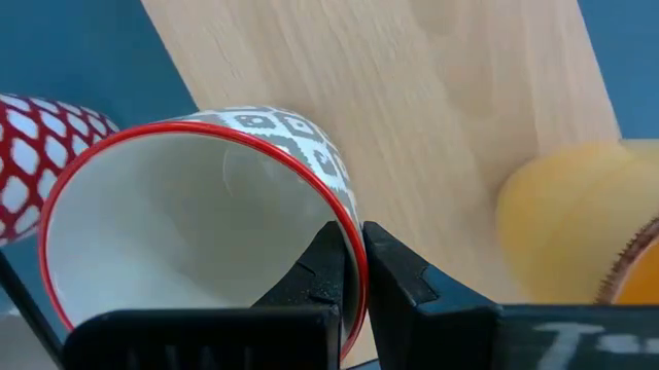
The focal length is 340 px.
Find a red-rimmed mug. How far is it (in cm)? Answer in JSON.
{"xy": [207, 186], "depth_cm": 13.7}
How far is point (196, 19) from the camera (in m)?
0.178
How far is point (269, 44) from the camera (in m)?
0.178
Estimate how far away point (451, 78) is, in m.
0.171
